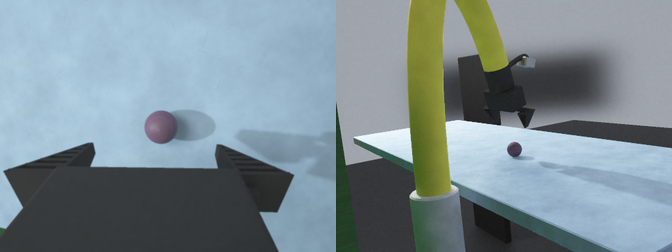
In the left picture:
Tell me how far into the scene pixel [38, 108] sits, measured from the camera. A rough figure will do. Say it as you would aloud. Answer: twenty-five centimetres
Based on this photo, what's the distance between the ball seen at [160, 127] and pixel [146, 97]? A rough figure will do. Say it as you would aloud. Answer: five centimetres
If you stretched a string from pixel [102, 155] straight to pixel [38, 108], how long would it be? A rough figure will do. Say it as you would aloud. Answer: eleven centimetres
